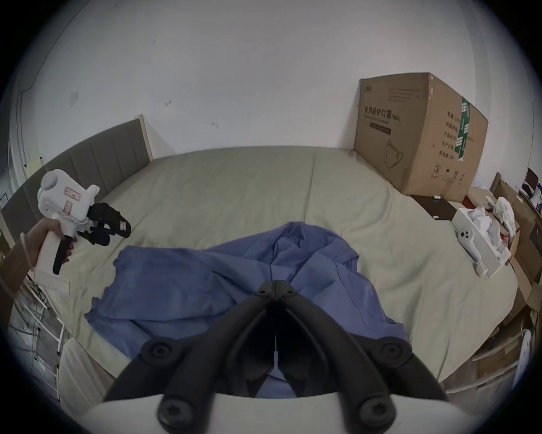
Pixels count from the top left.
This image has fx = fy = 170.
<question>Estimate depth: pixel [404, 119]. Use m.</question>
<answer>0.441 meters</answer>
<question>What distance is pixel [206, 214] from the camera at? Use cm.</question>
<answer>43.8 centimeters</answer>
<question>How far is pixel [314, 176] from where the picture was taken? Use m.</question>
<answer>0.604 meters</answer>
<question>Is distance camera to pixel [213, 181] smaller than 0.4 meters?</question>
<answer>No</answer>
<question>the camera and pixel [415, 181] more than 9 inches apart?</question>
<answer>Yes</answer>
